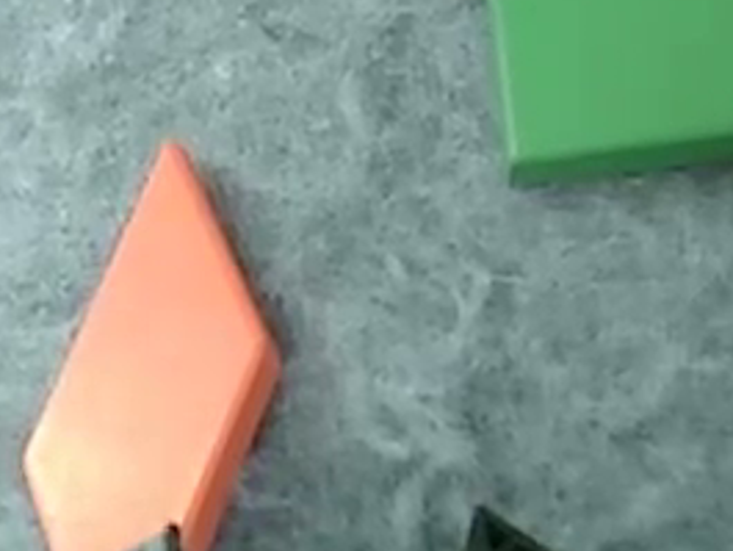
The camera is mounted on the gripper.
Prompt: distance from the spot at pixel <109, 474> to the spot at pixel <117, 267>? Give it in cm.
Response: 2.6 centimetres

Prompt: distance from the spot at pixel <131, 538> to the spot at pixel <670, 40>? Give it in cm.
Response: 8.3 centimetres

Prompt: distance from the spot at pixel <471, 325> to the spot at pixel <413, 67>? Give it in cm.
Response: 3.5 centimetres

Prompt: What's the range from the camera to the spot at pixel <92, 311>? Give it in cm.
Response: 14.7 centimetres

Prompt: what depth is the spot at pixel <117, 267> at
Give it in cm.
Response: 14.9 centimetres

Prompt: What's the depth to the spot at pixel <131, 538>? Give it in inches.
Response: 5.4 inches

